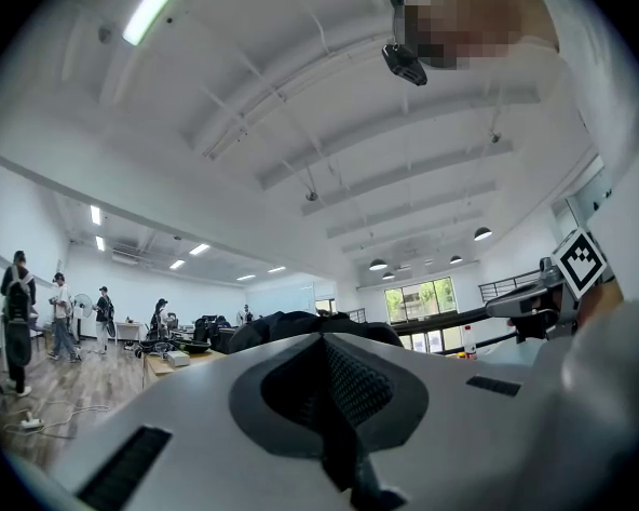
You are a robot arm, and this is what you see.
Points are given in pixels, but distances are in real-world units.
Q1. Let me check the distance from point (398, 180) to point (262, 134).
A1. 287cm

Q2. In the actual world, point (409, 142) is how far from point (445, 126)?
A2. 75cm

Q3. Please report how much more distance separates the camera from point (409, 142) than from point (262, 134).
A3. 50cm

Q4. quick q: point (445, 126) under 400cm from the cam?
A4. Yes

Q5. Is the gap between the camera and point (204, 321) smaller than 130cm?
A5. No

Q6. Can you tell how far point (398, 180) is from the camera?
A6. 323cm

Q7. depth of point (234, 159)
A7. 224cm

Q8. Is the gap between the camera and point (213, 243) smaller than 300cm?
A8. Yes

